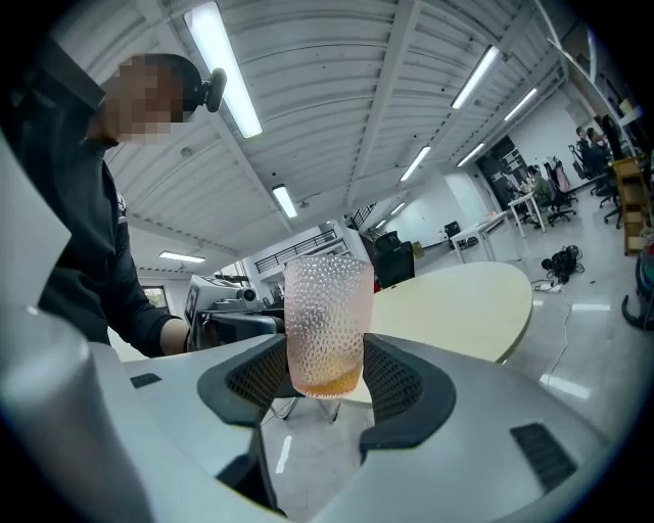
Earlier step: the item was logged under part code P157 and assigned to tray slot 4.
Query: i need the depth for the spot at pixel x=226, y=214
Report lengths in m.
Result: Approximately 2.79 m
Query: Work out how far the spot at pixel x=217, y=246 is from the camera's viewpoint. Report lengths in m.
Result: Approximately 3.69 m
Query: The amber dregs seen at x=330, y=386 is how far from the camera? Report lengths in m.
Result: Approximately 0.09 m
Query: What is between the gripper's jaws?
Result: The gripper is holding a clear, pinkish cup with a bumpy texture.
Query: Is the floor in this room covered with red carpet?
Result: No, the floor is a pale, shiny hard surface.
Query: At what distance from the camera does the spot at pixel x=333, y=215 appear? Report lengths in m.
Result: Approximately 4.72 m
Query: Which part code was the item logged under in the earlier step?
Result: Part code P157
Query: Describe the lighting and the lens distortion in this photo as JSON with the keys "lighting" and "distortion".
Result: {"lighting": "bright indoor light from ceiling tube lights", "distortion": "strong fisheye curve with dark corners"}
